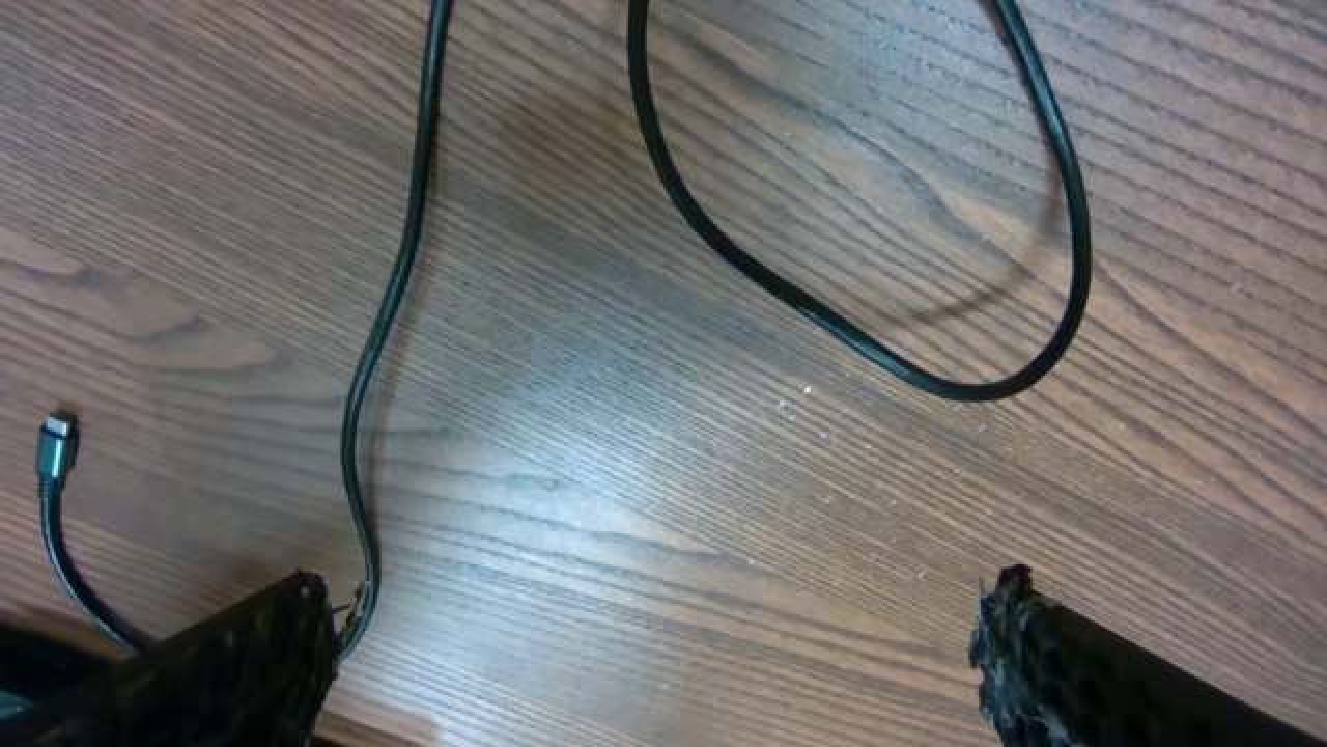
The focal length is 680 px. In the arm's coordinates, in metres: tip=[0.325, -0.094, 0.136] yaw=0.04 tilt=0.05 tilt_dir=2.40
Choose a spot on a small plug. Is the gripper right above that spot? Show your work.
Small plug: pixel (54, 445)
Spot straight below the gripper: (680, 298)
Offset right in the image ≈ -0.245 m
Offset up in the image ≈ -0.063 m
Image right, in the arm's axes = (cos(yaw), sin(yaw)) = (cos(0.04), sin(0.04)) = (0.999, 0.040)
Image up, in the arm's axes = (-sin(yaw), cos(yaw)) = (-0.040, 0.999)
Move = offset right × image right + offset up × image up = -0.245 × (0.999, 0.040) + (-0.063) × (-0.040, 0.999) = (-0.242, -0.073) m
Target = tip + move = (0.325, -0.094) + (-0.242, -0.073) = (0.083, -0.167) m
Distance to move = √((-0.242)² + (-0.073)²) = 0.253 m
Lined up (within 0.02 m)? 0.253 ≥ 0.02, so no
